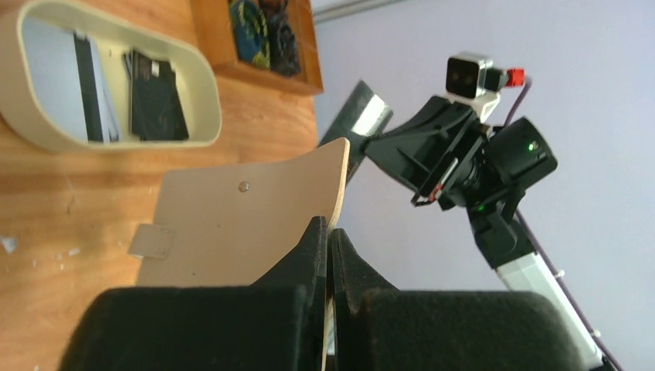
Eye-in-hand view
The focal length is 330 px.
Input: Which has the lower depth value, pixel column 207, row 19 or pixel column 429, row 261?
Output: Pixel column 207, row 19.
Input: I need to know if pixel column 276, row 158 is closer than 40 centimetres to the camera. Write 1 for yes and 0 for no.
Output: 0
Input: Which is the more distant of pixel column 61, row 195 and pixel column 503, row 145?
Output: Pixel column 503, row 145.
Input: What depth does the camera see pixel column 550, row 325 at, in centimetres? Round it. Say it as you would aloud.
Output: Three centimetres.
